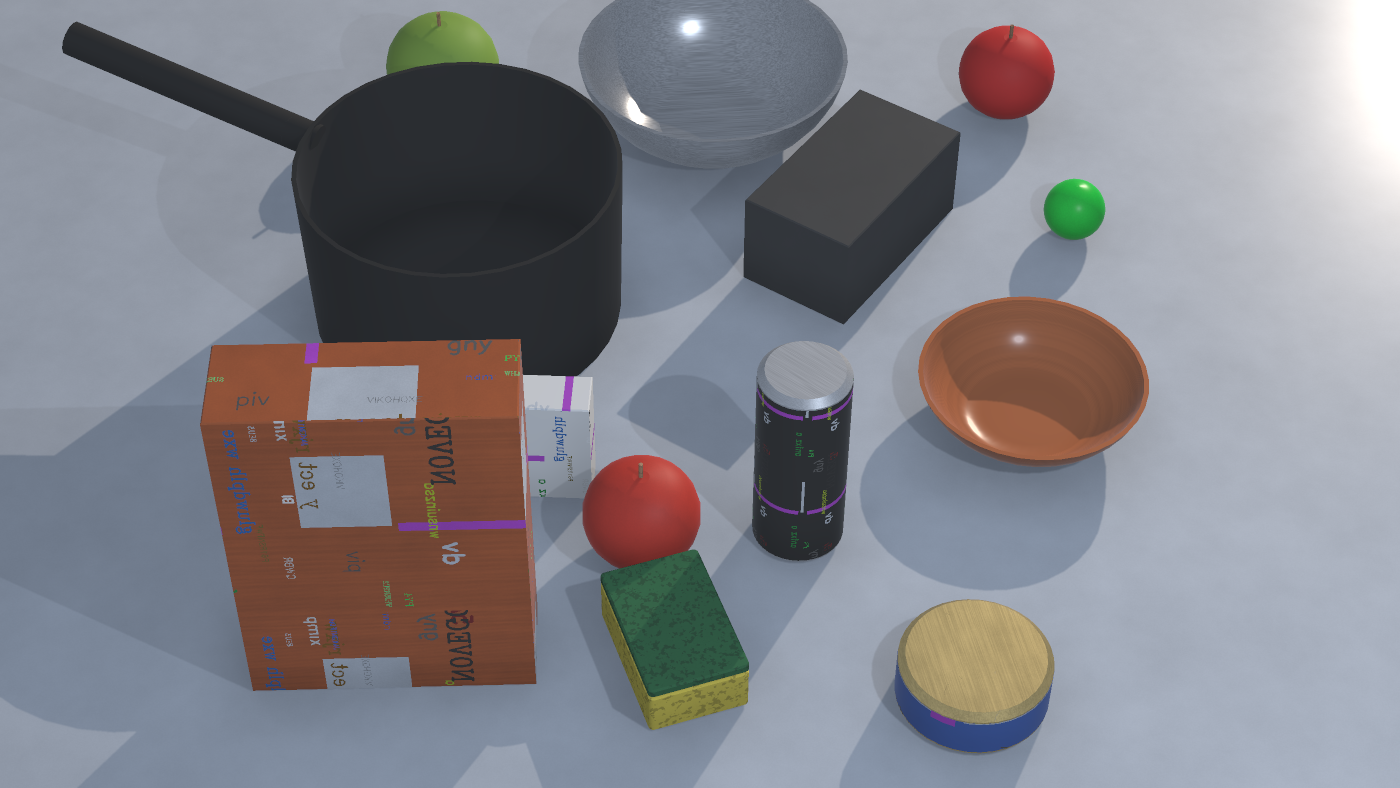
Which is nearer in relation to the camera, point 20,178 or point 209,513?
point 209,513

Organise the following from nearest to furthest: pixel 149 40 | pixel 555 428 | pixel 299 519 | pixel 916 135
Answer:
pixel 299 519, pixel 555 428, pixel 916 135, pixel 149 40

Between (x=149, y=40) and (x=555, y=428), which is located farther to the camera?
(x=149, y=40)

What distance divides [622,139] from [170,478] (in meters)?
0.410

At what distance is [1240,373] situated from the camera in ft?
5.087

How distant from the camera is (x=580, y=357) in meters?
1.537

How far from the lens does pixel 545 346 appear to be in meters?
1.505

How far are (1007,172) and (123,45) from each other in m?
0.585

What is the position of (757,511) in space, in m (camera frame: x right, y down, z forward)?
(0.033, 0.067, 1.428)

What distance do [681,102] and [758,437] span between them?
41.1 centimetres

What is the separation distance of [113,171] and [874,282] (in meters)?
0.519

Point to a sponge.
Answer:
[674,639]

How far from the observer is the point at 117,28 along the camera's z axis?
178.8cm

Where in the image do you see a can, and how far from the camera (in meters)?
[974, 676], 1.340 meters

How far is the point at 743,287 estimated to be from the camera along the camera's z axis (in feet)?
5.257

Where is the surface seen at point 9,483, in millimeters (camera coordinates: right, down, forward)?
(-410, 53, 1480)

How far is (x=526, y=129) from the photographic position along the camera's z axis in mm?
1604

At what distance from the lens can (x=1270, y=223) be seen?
1.648m

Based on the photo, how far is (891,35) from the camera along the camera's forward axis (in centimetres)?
178.7
